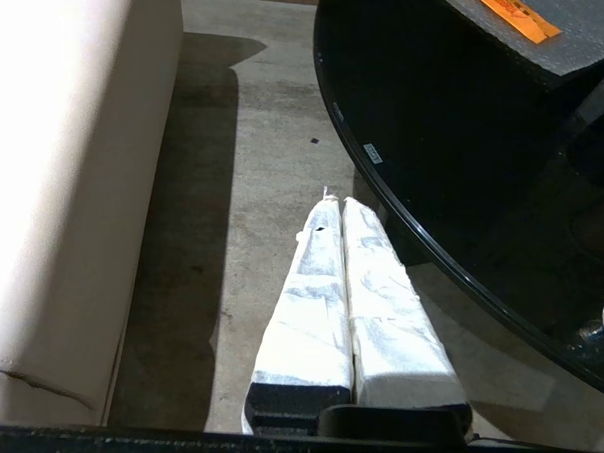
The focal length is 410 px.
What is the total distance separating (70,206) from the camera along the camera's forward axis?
370mm

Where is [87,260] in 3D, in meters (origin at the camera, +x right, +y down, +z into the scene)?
(-0.218, 0.035, 0.409)

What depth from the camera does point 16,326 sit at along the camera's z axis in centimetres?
30.6

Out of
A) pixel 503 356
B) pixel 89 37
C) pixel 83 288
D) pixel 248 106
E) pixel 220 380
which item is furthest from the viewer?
pixel 248 106

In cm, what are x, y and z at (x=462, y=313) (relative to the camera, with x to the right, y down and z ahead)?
(31.6, 17.1, 80.1)

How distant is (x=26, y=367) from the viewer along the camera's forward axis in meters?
0.308

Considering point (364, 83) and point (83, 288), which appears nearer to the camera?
point (83, 288)

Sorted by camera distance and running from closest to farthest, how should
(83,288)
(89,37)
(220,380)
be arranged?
(83,288) < (89,37) < (220,380)

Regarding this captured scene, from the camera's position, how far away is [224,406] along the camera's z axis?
2.191ft

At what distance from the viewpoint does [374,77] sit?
1.559ft

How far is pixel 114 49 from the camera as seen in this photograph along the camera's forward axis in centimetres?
46.2

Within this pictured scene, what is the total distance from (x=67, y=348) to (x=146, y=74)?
1.319 ft

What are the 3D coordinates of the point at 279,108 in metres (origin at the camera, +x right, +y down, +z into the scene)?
(-0.059, -0.299, 1.040)

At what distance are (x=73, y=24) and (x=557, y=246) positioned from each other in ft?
1.820

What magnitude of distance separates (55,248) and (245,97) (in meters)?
0.781

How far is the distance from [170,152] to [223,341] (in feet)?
1.487

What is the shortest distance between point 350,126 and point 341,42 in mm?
143

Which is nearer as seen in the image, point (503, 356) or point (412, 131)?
point (412, 131)

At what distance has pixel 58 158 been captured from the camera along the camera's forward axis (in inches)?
14.77

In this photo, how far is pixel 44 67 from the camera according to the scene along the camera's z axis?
41.7 cm

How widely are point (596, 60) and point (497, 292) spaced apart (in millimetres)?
404

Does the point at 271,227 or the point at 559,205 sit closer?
the point at 559,205

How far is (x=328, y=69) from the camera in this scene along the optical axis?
47.1 cm
